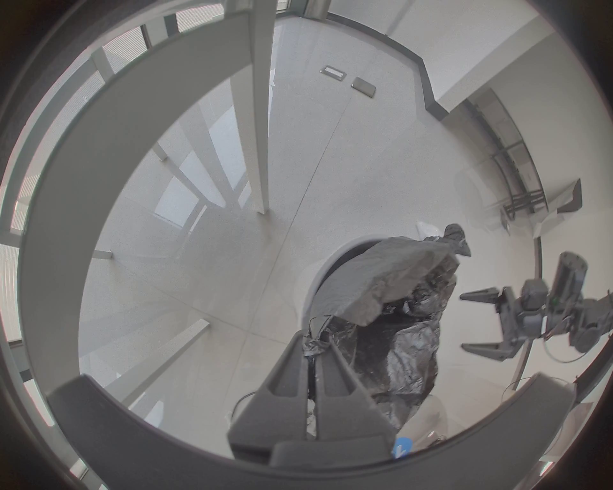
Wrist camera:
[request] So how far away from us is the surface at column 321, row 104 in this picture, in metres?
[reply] 0.513 m.
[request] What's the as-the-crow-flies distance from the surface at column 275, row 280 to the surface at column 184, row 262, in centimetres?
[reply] 24.0 cm.
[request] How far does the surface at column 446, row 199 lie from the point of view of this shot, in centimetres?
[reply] 59.9 cm.
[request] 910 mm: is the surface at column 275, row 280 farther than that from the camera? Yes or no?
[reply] No.
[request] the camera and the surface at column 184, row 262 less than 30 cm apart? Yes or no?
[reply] No.
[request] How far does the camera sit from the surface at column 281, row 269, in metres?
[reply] 0.412 m.
